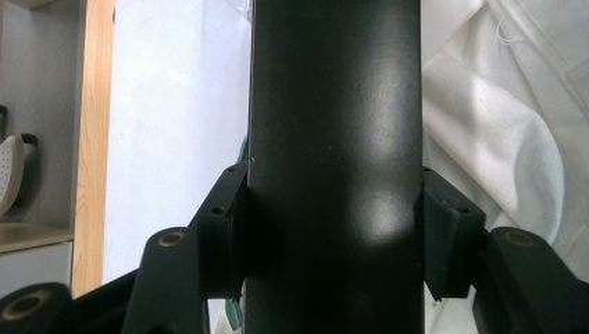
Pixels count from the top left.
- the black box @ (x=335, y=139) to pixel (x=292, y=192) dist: 20 millimeters
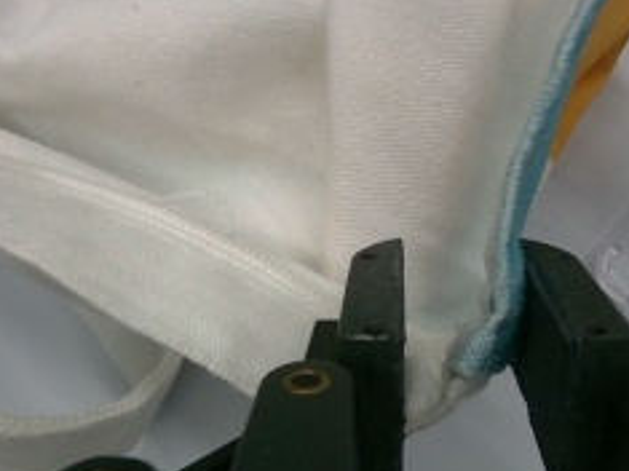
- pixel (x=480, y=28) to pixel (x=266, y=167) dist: 63 millimeters
